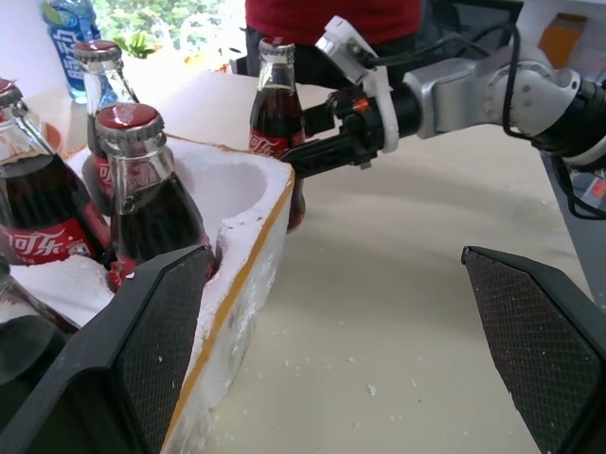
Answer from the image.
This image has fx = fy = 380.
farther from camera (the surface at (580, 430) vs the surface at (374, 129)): the surface at (374, 129)
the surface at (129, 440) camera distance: 6.2 centimetres
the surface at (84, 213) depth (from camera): 23.0 centimetres
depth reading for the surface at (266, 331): 29.3 centimetres
